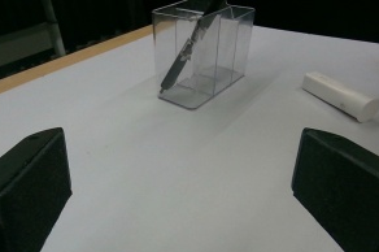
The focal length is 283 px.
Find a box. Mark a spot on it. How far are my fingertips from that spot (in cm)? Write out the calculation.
Where the fingertips would meet: at (187, 161), depth ≈ 11.2 cm
Box: at (341, 96), depth ≈ 30.5 cm
Ahead = object depth - fingertip depth = 30.5 - 11.2 = 19.3 cm
Right of the fingertips ≈ 18.6 cm
Down from the fingertips ≈ -6.6 cm
Total distance = sqrt(ahead^2 + right^2 + down^2) = sqrt(19.3^2 + 18.6^2 + (-6.6)^2) = 27.6 cm
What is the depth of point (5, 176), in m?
0.070
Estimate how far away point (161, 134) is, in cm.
29.9
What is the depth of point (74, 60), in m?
0.527
